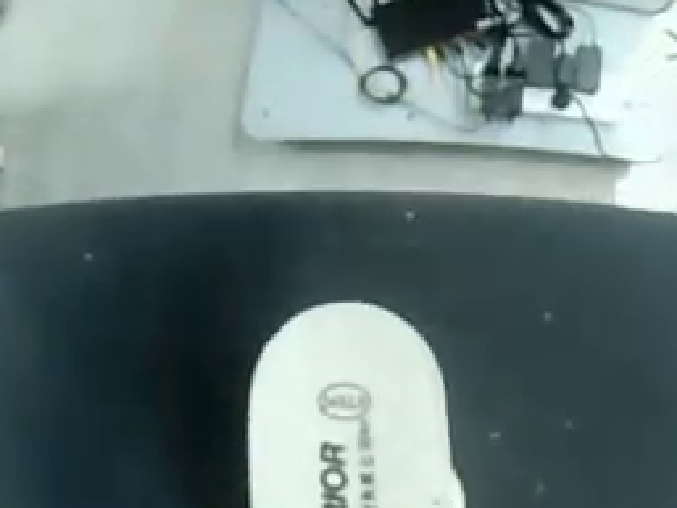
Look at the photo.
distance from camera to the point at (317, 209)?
around 33.5 cm
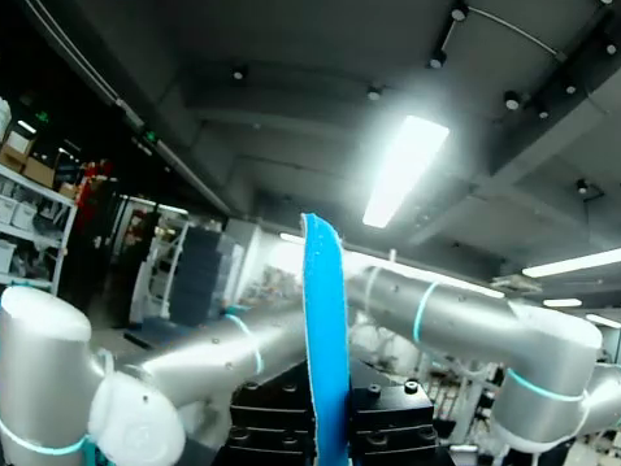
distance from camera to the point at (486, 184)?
around 264.8 cm
